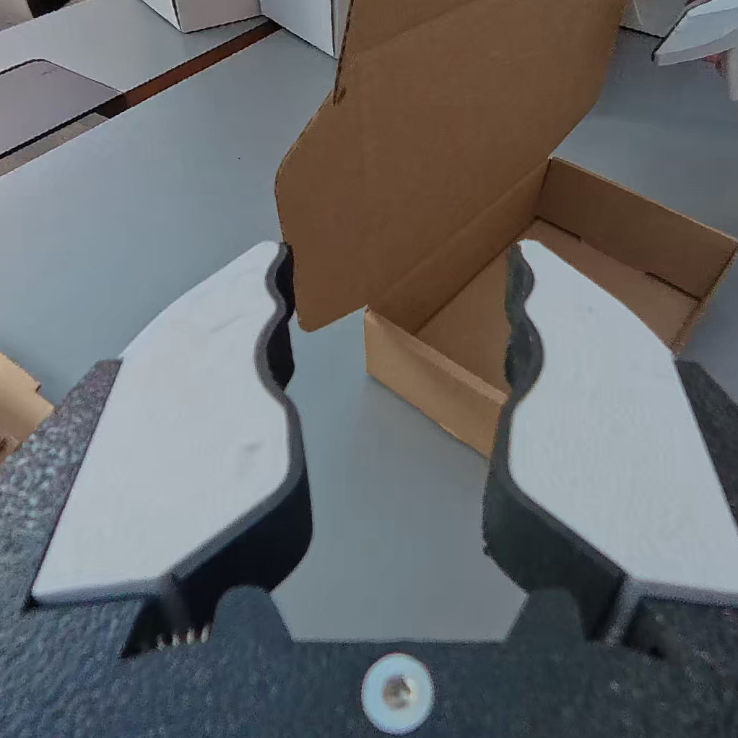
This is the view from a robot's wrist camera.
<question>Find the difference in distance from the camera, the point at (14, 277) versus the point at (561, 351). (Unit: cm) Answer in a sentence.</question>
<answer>The extra depth of the point at (14, 277) over the point at (561, 351) is 21.0cm.</answer>
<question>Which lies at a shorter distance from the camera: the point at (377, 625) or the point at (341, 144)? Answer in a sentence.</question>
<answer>From the camera's viewpoint, the closer of the point at (377, 625) and the point at (341, 144) is the point at (341, 144).</answer>
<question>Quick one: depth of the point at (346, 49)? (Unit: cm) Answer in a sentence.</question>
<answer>From where the picture was taken, the point at (346, 49) is about 14.1cm away.</answer>
